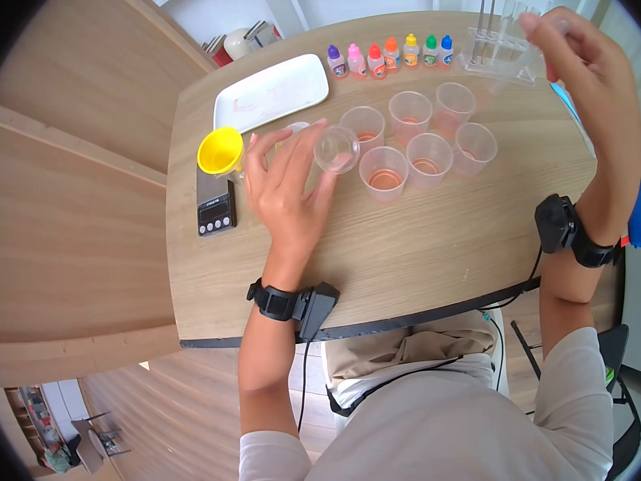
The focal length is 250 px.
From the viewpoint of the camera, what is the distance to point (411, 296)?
289mm

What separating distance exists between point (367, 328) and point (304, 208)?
18.2 cm

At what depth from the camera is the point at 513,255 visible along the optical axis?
0.820 feet

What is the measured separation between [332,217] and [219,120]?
0.282 metres

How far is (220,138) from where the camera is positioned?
277 mm

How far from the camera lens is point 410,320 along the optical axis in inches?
11.25

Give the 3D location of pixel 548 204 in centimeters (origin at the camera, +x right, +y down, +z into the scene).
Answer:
(18.3, -3.1, 13.3)

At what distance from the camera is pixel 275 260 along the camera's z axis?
257 mm

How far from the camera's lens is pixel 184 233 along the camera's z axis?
388mm

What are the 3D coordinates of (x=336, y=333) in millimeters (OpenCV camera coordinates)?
(20, 121, 306)

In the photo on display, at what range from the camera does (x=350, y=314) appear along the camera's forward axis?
308mm

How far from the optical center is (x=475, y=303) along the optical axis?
26.6 centimetres

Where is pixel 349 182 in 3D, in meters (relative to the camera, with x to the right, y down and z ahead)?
(0.039, -0.080, 0.329)

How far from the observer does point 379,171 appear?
11.94 inches

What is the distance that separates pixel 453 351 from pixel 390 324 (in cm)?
21.6

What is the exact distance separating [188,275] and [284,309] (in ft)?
0.732

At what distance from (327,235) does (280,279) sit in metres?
0.099

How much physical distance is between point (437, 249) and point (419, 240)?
1.03 inches
